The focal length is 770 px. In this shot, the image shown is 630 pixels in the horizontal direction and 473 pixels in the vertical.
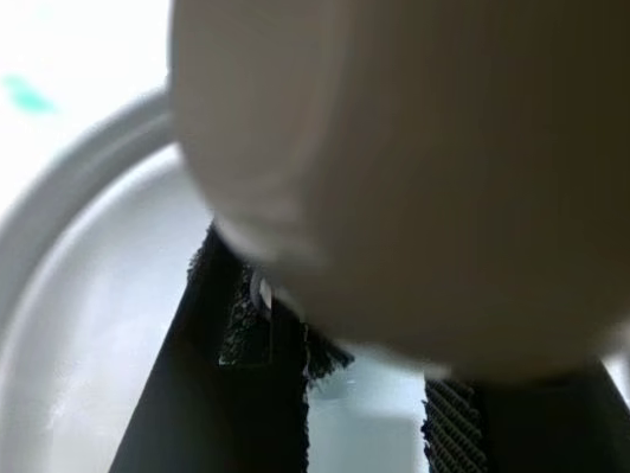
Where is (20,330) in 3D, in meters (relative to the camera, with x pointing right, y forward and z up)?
(-0.128, 0.330, -0.040)

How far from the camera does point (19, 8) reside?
287mm

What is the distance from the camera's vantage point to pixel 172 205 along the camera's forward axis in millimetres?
370

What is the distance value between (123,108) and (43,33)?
0.043 metres

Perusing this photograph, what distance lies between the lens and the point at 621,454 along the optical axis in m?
0.080

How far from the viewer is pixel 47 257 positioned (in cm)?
32.5

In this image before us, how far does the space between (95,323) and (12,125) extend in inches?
4.67

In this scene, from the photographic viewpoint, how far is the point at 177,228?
1.246 feet

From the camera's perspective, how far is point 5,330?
12.59 inches

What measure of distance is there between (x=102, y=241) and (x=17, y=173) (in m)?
0.075

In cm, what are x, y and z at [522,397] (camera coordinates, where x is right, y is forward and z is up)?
(2.2, 8.6, -1.7)

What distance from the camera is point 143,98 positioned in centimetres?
28.9

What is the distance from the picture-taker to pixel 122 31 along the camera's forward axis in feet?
0.946

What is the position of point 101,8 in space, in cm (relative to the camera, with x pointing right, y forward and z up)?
(-8.4, 28.9, 8.9)

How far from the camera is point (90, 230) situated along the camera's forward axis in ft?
1.110
